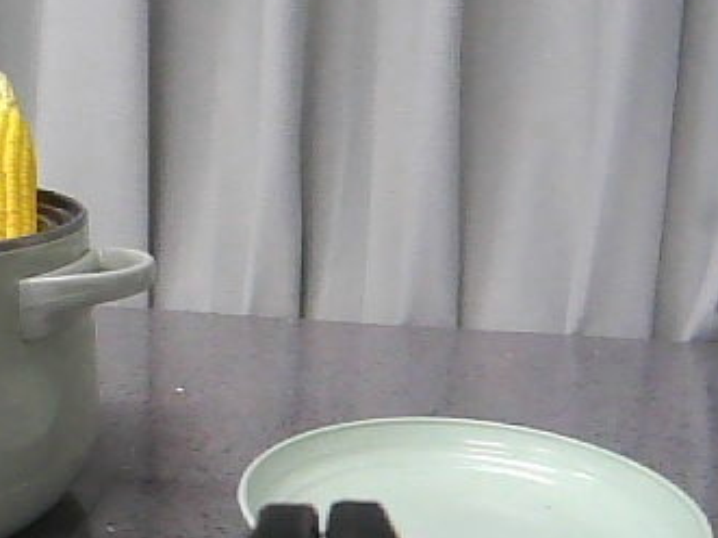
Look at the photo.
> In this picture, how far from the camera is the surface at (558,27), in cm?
83.5 cm from the camera.
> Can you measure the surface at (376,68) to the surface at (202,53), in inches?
Looks like 5.3 in.
